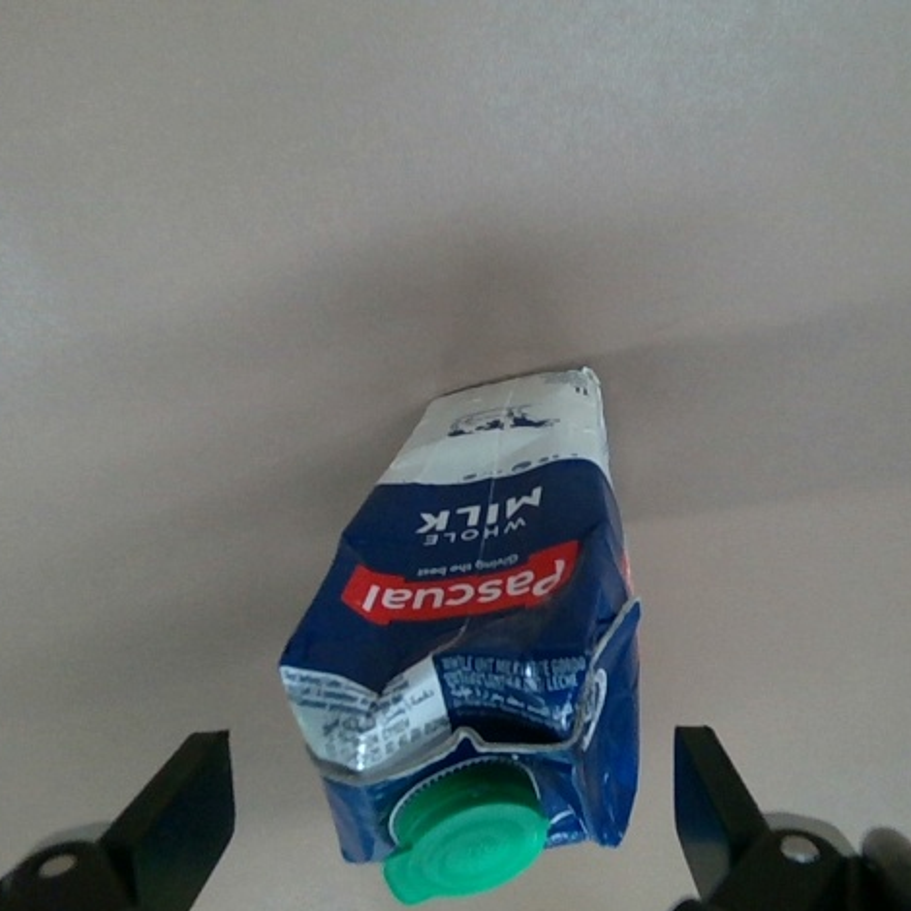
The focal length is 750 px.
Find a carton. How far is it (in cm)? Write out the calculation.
Position in the image: (479, 621)
Opposite edges: (280, 675), (640, 609)
Span in the image = √((640 - 280)² + (675 - 609)²) = 366 px
True span ≈ 8.3 cm
Distance from the camera = focal length × true span / span in the image = 750 × 8.3 / 366 = 17.0 cm
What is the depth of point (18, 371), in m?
0.334
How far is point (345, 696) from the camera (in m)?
0.145
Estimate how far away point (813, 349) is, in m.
0.313
